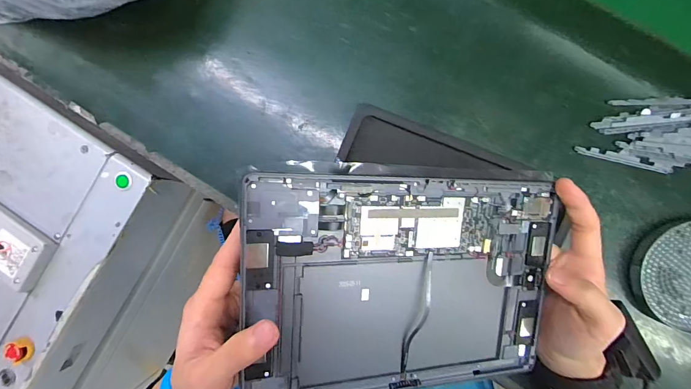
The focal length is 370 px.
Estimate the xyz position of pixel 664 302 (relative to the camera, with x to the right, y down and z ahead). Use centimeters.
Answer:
(33.2, 11.4, 40.1)

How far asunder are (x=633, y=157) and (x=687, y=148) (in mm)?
47

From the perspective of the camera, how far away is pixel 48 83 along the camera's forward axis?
45.0cm

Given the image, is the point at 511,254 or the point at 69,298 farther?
the point at 69,298

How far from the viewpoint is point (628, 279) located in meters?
0.407

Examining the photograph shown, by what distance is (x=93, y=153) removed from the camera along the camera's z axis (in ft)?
1.580

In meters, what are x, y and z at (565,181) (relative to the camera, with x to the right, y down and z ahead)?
(0.175, -0.010, 0.307)

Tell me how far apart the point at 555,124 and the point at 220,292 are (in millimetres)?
379

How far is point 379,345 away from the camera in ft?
0.943

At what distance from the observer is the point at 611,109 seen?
1.334 feet

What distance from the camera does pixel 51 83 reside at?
449mm

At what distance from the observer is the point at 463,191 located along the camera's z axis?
288 mm

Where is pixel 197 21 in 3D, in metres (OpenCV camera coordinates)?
(-0.184, -0.212, 0.457)

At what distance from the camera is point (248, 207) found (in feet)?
0.755

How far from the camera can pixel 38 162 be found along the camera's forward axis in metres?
0.485

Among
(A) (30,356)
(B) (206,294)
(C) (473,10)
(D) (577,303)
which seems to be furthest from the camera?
(A) (30,356)

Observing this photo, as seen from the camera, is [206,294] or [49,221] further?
[49,221]

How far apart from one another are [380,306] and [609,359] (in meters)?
0.222

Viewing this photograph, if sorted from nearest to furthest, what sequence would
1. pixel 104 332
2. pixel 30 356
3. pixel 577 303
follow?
pixel 577 303, pixel 30 356, pixel 104 332

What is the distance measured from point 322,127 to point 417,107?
0.358 ft

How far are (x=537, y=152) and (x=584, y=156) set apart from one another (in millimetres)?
44

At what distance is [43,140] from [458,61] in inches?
21.48

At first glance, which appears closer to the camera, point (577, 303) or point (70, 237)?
point (577, 303)
